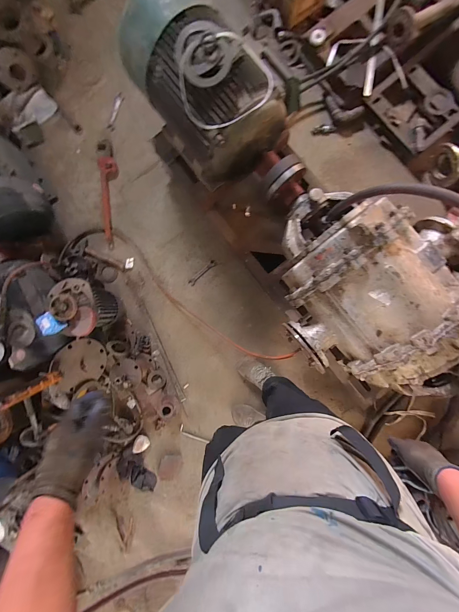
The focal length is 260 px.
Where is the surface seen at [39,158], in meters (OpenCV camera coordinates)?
(-1.082, -0.843, 1.512)

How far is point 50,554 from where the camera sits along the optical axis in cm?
33.7

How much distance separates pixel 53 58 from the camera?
1458 millimetres

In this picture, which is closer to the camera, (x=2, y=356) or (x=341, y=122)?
(x=2, y=356)

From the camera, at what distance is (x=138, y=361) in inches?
53.96

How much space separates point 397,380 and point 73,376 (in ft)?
4.35

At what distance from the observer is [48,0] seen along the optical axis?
1.42 metres

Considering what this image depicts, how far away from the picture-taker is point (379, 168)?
1356 mm

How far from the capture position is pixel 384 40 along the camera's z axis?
1.27 metres

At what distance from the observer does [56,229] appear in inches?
56.92

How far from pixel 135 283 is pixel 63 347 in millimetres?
454

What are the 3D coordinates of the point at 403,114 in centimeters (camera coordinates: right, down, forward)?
(90.8, -100.0, 138.2)

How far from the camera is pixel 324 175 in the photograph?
4.553 ft

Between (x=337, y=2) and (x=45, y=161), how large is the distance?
1.78 metres

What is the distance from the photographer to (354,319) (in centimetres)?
86.1

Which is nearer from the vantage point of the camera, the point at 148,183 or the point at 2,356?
the point at 2,356

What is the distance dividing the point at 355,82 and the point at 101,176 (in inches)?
53.83

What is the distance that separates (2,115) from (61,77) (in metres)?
0.39

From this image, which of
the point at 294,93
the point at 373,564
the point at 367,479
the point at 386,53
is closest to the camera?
the point at 373,564

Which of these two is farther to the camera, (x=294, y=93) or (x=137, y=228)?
(x=137, y=228)

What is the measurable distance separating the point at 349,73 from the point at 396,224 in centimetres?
95.3

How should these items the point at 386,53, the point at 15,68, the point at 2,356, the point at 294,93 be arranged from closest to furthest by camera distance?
the point at 294,93
the point at 2,356
the point at 386,53
the point at 15,68

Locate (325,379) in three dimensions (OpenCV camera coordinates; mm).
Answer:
(481, 369, 1328)
